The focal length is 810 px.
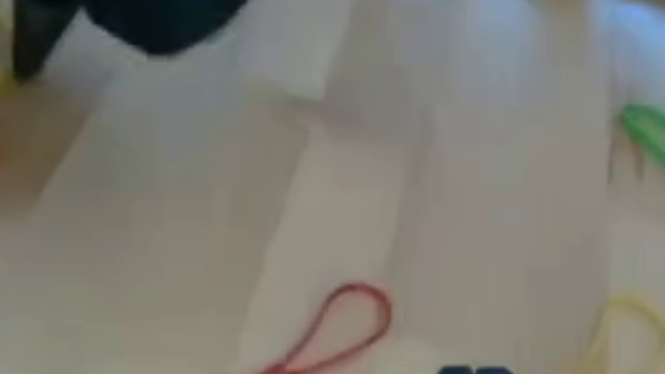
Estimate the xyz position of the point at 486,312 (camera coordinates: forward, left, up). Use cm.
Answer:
(32.1, -6.3, -5.1)

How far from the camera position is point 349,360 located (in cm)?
29.8

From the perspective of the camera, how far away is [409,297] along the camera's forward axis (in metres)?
0.320

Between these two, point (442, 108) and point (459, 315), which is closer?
point (459, 315)

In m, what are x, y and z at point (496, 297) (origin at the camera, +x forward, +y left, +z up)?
(0.327, -0.068, -0.046)

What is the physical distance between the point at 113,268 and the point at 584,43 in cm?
28.4

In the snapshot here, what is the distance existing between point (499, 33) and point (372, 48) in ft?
0.246

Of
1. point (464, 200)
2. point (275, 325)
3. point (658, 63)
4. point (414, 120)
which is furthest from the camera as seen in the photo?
point (658, 63)

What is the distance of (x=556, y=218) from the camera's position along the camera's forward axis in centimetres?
36.0

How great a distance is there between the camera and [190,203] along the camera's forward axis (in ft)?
1.099

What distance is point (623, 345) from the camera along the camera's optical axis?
32.0 cm

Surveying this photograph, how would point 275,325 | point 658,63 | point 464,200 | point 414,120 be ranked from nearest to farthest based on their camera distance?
point 275,325, point 464,200, point 414,120, point 658,63

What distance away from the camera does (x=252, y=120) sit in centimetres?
37.1

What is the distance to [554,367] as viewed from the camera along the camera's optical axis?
1.013 feet

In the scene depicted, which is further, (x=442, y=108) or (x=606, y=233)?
(x=442, y=108)

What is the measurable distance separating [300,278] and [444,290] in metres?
0.059

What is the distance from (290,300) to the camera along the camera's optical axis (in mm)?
312

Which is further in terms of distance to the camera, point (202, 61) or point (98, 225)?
point (202, 61)

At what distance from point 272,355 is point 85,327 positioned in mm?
68

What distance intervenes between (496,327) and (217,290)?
11.1cm

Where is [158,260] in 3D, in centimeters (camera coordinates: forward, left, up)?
(31.5, 6.7, -2.9)

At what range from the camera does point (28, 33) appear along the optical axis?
0.332 m

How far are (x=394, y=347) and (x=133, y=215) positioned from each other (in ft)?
0.383
